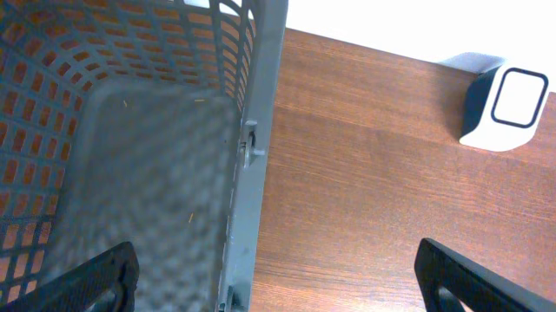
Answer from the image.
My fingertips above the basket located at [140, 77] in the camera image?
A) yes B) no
B
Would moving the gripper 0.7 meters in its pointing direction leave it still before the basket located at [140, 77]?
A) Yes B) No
B
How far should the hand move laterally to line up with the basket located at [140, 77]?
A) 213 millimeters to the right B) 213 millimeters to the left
B
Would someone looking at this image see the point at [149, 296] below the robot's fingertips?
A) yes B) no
A
